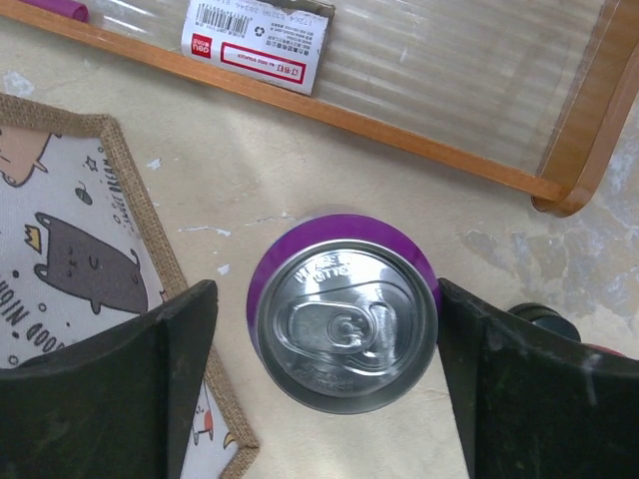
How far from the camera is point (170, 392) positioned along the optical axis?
0.104 metres

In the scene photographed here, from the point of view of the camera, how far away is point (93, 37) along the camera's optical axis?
0.183 m

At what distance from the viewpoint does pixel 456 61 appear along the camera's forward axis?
0.212 metres

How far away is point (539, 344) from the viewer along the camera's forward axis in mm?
84

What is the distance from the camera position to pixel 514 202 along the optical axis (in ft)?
0.736

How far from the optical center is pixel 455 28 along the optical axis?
0.688ft

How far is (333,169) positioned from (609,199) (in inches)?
6.33

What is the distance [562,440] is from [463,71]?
197 mm

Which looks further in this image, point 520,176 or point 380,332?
point 520,176

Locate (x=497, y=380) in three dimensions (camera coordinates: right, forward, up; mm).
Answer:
(41, 92, -32)

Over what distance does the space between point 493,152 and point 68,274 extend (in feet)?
0.702

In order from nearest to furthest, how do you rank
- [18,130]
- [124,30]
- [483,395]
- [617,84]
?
1. [483,395]
2. [18,130]
3. [617,84]
4. [124,30]

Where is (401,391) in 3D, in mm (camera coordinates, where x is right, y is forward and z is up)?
(23, 121, -46)

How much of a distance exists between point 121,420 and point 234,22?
18.3cm

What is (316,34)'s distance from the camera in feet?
0.619

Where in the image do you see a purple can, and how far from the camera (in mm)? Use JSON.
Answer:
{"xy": [344, 330], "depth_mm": 117}

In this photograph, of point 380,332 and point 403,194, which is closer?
point 380,332

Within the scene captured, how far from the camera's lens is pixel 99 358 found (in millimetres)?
77
